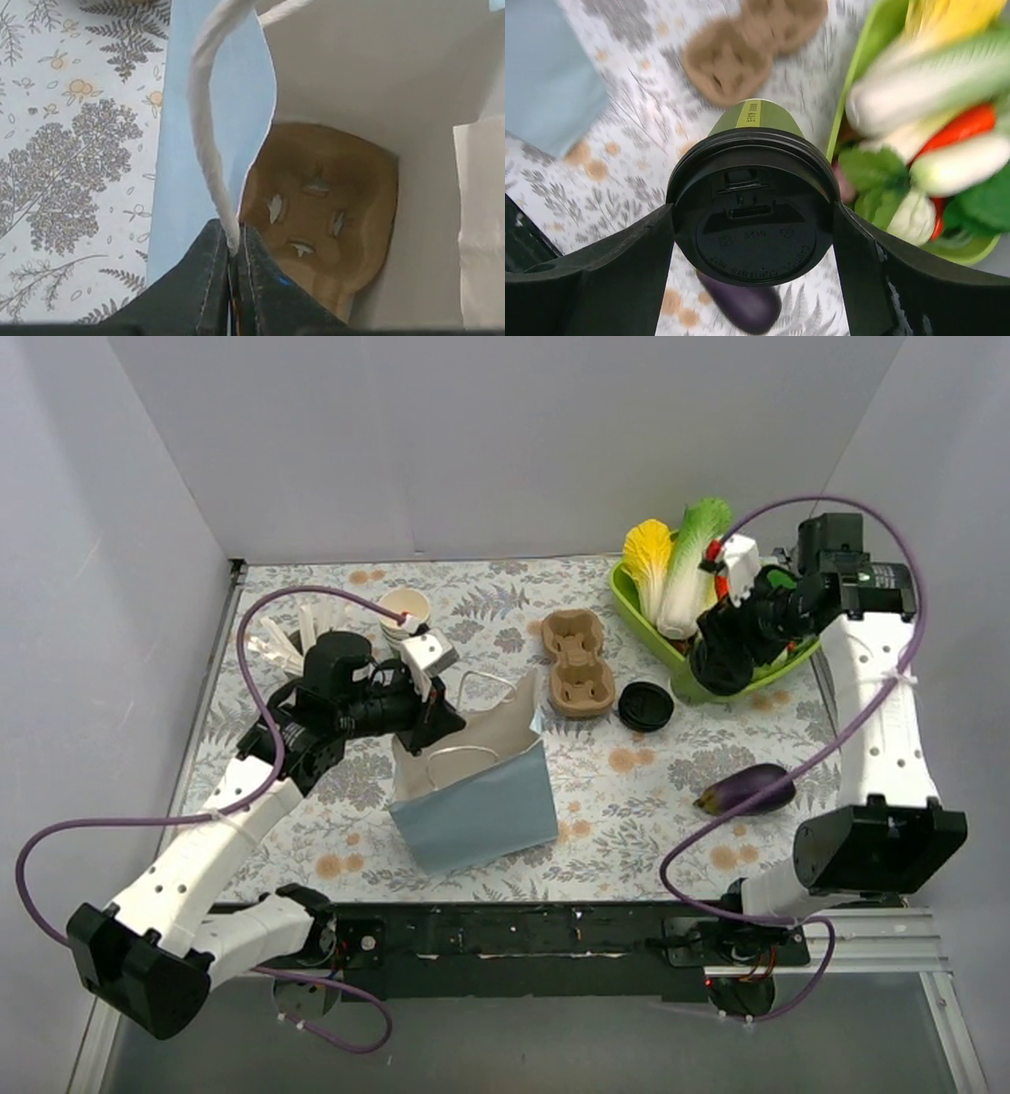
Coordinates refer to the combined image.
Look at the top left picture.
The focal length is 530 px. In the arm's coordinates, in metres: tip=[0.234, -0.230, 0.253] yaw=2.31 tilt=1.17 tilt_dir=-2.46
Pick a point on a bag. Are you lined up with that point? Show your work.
Bag: at (356, 46)
Where the gripper would land if lowered straight down: (190, 289)
Gap right in the picture ~ 0.070 m
Gap up in the picture ~ 0.107 m
Picture right, in the arm's axes = (cos(yaw), sin(yaw)) = (cos(2.31), sin(2.31)) = (-0.674, 0.739)
Picture up, in the arm's axes = (-sin(yaw), cos(yaw)) = (-0.739, -0.674)
Move = gap right * picture right + gap up * picture up = 0.070 * (-0.674, 0.739) + 0.107 * (-0.739, -0.674) = (-0.126, -0.020) m
Goal = tip + move = (0.234, -0.230) + (-0.126, -0.020) = (0.108, -0.250) m
Distance to move = sqrt((-0.126)**2 + (-0.020)**2) = 0.128 m
Lined up (within 0.02 m)? 0.128 >= 0.02, so no
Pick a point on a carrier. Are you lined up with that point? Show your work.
Carrier: at (322, 214)
Where the gripper would land if lowered straight down: (190, 289)
Gap right in the picture ~ 0.078 m
Gap up in the picture ~ 0.043 m
Picture right, in the arm's axes = (cos(yaw), sin(yaw)) = (cos(2.31), sin(2.31)) = (-0.674, 0.739)
Picture up, in the arm's axes = (-sin(yaw), cos(yaw)) = (-0.739, -0.674)
Move = gap right * picture right + gap up * picture up = 0.078 * (-0.674, 0.739) + 0.043 * (-0.739, -0.674) = (-0.084, 0.029) m
Goal = tip + move = (0.234, -0.230) + (-0.084, 0.029) = (0.150, -0.201) m
Distance to move = sqrt((-0.084)**2 + 0.029**2) = 0.089 m
Lined up (within 0.02 m)? 0.089 >= 0.02, so no
